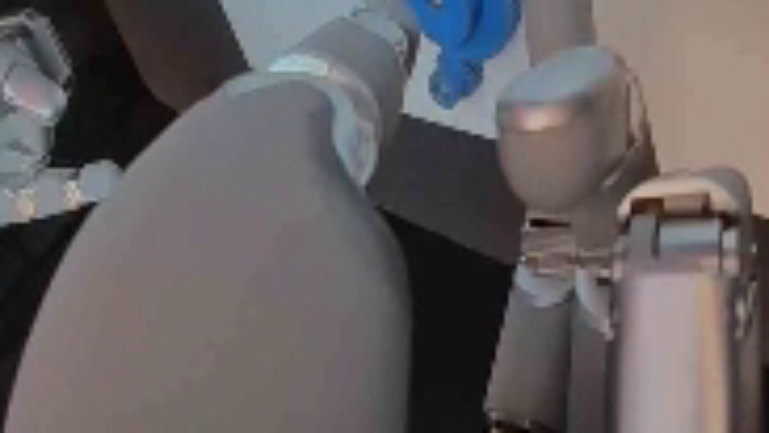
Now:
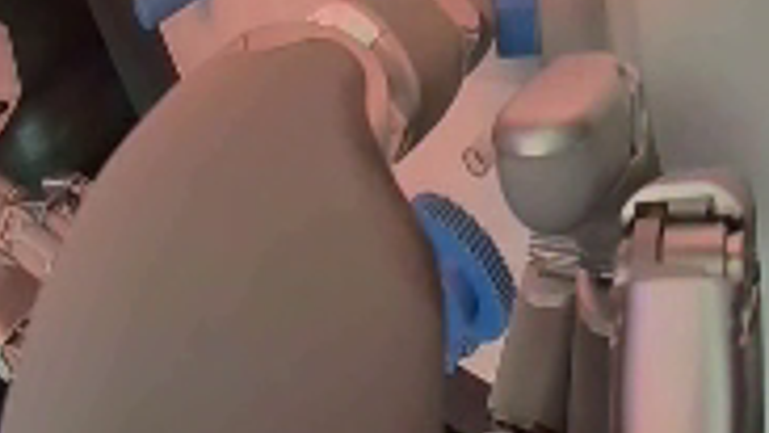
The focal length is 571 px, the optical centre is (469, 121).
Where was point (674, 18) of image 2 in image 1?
out of view
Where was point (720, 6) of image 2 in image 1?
out of view
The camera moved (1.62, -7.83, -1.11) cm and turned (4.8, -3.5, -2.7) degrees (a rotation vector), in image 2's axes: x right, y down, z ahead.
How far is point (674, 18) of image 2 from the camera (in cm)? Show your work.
Same point in image 1: out of view, so can't triangulate
Depth ≈ 12.9 cm
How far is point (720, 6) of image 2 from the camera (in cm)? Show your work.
Same point in image 1: out of view, so can't triangulate
Depth ≈ 12.0 cm
